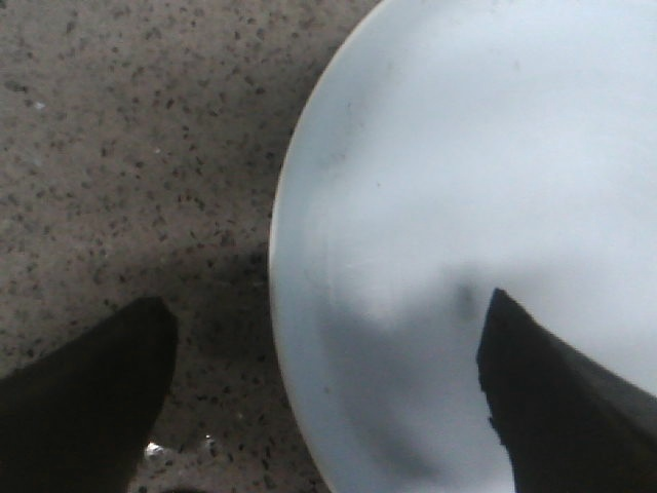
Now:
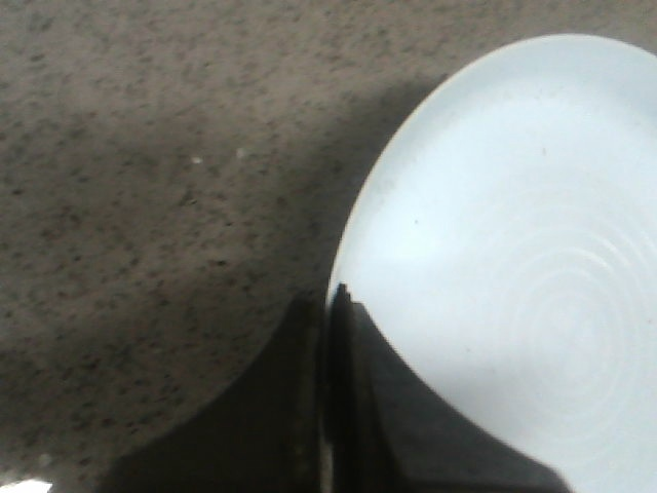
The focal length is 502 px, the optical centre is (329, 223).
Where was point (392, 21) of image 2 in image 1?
out of view
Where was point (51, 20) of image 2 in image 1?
out of view
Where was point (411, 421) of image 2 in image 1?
on the gripper
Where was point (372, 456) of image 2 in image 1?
on the gripper
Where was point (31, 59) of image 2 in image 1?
out of view
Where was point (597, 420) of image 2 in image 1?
out of view
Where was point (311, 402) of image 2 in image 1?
on the gripper
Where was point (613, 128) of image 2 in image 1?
out of view
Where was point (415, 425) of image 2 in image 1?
on the gripper
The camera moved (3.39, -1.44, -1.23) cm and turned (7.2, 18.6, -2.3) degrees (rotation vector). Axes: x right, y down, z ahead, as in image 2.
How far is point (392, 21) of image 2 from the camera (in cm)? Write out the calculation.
Same point in image 1: out of view, so can't triangulate
Depth by eye ≈ 21.6 cm
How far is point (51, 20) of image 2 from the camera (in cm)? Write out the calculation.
Same point in image 1: out of view, so can't triangulate
Depth by eye ≈ 16.4 cm
